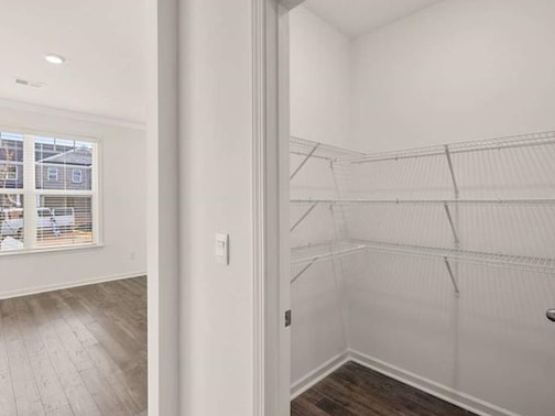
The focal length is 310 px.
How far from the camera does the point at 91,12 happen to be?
2013 mm

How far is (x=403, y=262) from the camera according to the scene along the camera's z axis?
2427 mm

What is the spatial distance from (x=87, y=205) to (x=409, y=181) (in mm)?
4618

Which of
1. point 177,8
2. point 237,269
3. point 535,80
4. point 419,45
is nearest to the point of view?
point 237,269

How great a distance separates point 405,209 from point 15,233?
4.82 m

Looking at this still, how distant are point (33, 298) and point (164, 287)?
3.80 metres

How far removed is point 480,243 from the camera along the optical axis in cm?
209

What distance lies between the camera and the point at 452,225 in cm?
219

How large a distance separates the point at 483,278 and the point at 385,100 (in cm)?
144

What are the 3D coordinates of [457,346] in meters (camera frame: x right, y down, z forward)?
(1.19, 0.92, 2.18)

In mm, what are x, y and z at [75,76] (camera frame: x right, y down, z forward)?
(-2152, -1399, 3061)

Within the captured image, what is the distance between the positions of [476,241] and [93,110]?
483cm

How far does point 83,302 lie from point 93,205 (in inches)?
63.0

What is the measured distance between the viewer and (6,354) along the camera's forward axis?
2.47 m

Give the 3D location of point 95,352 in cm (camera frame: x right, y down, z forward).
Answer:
(-157, 124, 256)

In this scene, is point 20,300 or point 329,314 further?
point 20,300

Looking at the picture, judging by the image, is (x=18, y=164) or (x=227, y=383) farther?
(x=18, y=164)

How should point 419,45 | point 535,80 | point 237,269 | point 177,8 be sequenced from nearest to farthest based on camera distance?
1. point 237,269
2. point 177,8
3. point 535,80
4. point 419,45

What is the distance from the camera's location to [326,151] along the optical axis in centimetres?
238

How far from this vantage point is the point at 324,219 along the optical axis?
8.01 feet

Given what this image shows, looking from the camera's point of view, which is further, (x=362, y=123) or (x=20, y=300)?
(x=20, y=300)

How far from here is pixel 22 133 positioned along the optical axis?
154 inches

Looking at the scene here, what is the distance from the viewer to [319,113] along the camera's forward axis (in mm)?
2375
